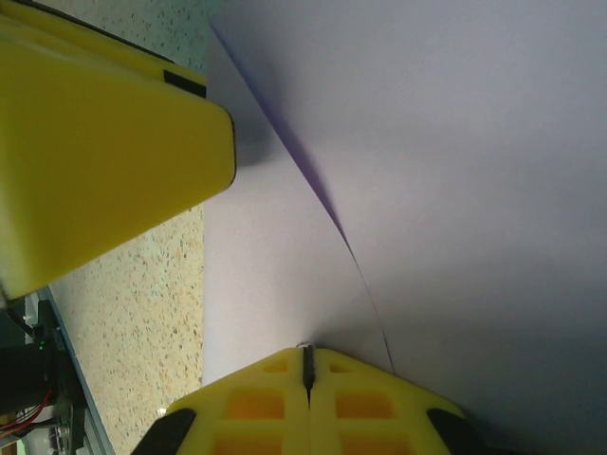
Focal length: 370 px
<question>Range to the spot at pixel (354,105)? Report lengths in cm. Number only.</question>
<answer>8.8</answer>
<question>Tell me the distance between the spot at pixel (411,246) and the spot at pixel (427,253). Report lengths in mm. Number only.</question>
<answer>4</answer>
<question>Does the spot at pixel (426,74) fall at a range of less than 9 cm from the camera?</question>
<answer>yes</answer>
